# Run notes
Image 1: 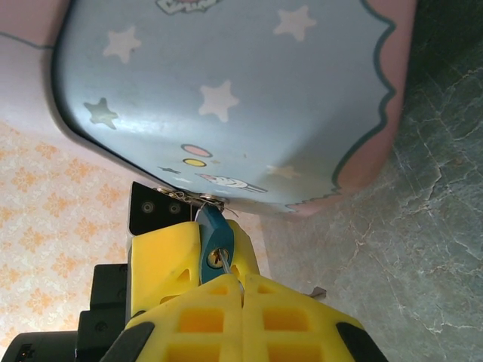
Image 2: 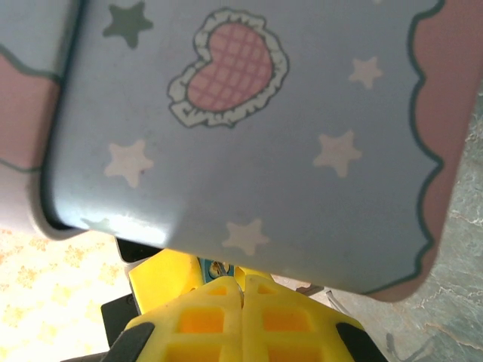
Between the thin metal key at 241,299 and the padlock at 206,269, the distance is 3.7 centimeters.
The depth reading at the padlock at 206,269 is 10.8 centimeters.
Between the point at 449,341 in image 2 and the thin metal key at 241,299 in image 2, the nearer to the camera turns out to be the thin metal key at 241,299 in image 2.
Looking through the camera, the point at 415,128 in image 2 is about 4.8 centimeters away.
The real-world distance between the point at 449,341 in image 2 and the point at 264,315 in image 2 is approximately 21.2 centimeters.
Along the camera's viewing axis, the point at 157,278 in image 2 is 11.4 centimeters out.
